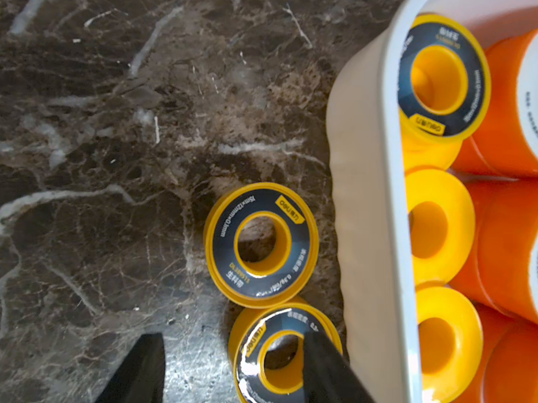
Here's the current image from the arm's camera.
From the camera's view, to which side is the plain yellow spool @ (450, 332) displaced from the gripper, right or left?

right

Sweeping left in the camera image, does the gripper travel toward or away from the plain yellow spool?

away from

